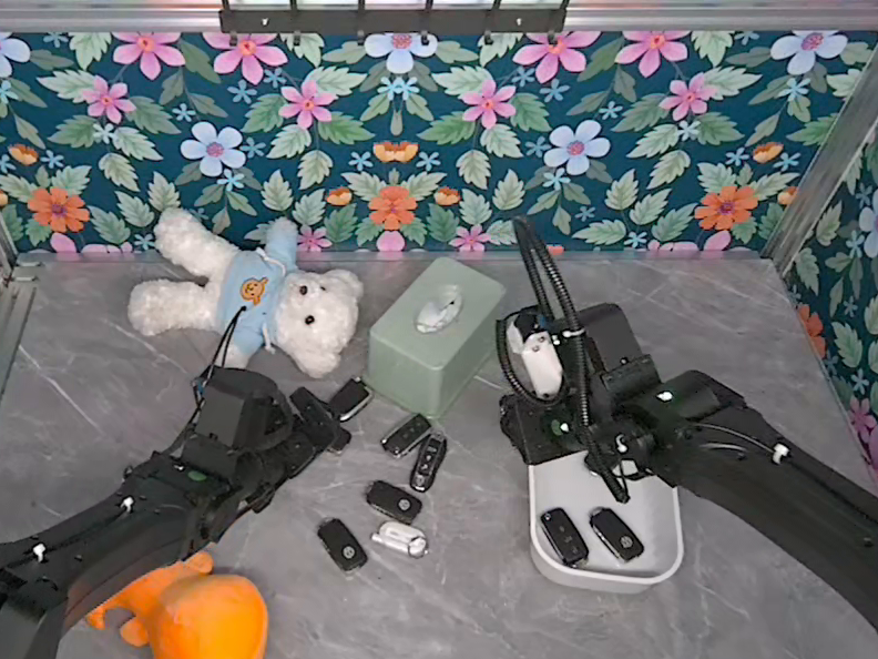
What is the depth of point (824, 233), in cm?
116.6
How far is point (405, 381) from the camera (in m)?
1.047
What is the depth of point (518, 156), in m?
1.136
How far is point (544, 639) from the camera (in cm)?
87.3
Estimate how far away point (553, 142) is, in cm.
111.3
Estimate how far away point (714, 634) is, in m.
0.871
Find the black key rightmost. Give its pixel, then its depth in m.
(611, 528), 0.937 m
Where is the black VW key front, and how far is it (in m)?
(346, 554), 0.919 m
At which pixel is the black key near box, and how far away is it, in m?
(568, 543), 0.921 m
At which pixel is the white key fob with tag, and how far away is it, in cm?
(412, 541), 93.1 cm
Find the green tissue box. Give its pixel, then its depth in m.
(442, 325), 1.048 m
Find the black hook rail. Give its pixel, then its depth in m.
(431, 21), 0.933 m
